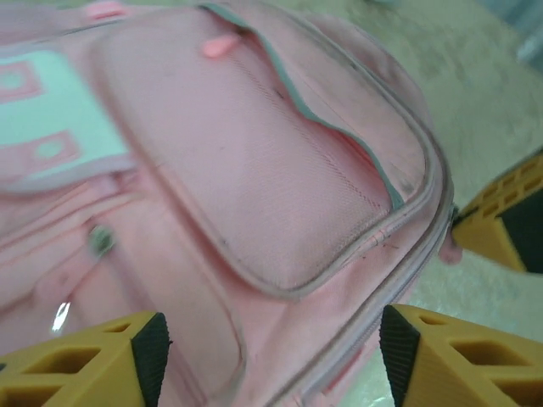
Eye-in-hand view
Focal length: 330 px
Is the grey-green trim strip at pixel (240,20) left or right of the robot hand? The grey-green trim strip at pixel (240,20)? left.
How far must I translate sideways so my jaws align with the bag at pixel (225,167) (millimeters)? Close to 26 millimeters left.
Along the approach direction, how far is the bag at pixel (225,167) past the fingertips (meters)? Estimated 0.106 meters.
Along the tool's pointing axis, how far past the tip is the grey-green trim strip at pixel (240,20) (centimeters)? 20.7 centimeters from the fingertips.
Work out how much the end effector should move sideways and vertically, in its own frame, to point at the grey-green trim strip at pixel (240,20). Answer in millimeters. The gripper should go 23 millimeters left and 85 millimeters up.
